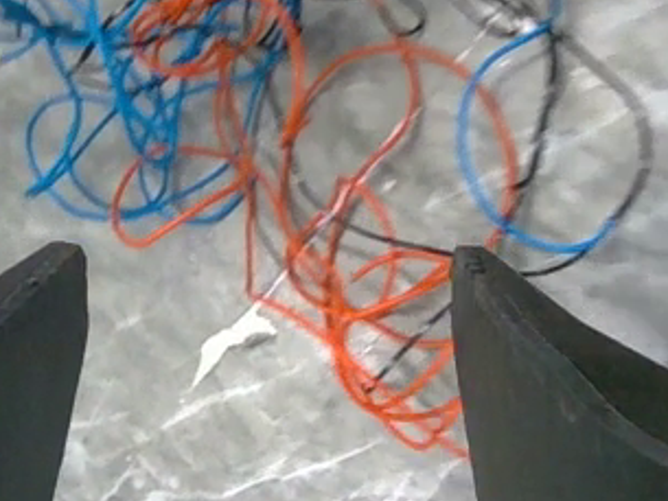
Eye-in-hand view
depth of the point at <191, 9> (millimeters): 311
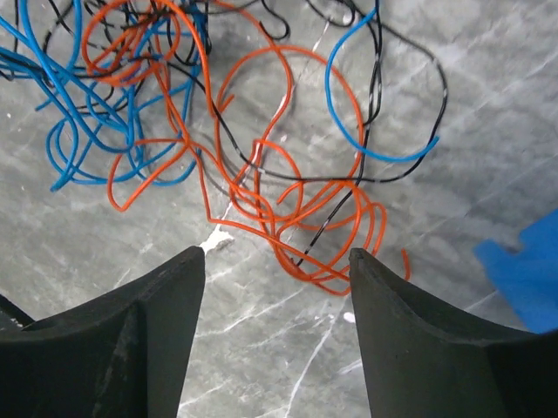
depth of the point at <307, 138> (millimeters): 182
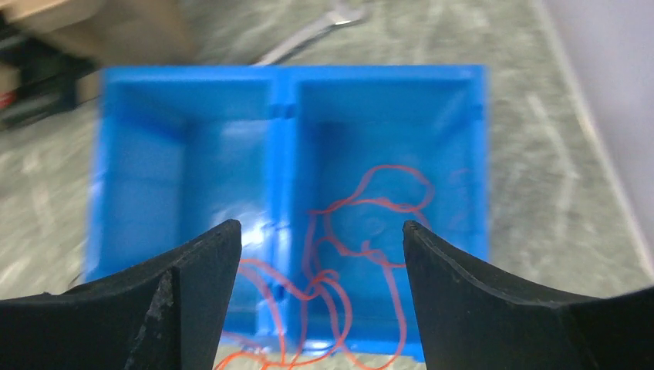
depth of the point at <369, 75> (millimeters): 253
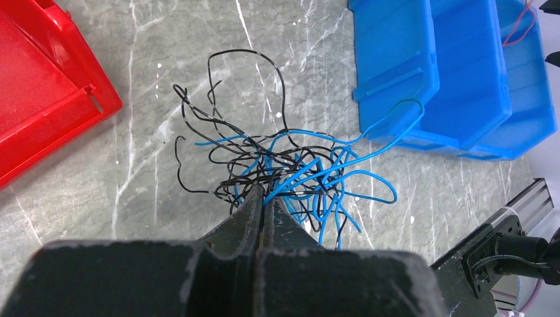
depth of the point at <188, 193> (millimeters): 255
